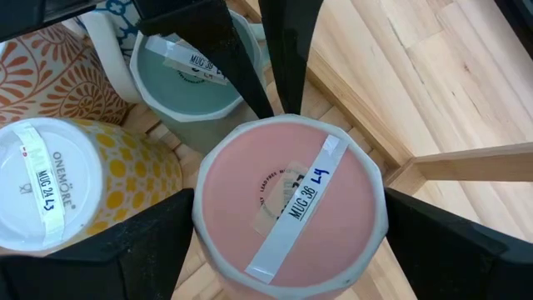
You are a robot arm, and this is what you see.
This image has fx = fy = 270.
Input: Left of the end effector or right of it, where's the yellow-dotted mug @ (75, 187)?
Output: Left
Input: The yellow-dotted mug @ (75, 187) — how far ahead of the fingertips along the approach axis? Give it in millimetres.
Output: 21 millimetres
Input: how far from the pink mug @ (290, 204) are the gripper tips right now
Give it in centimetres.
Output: 0.9 centimetres
